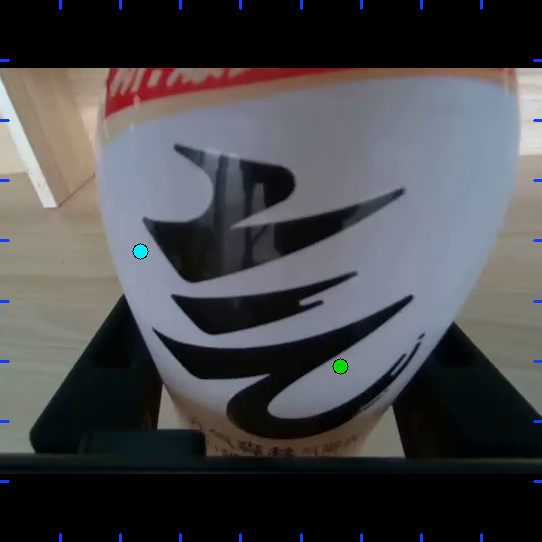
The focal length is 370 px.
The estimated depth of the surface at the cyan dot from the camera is 63 millimeters.
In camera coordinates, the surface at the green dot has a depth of 69 millimeters.
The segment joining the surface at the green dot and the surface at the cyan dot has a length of 41 millimeters.
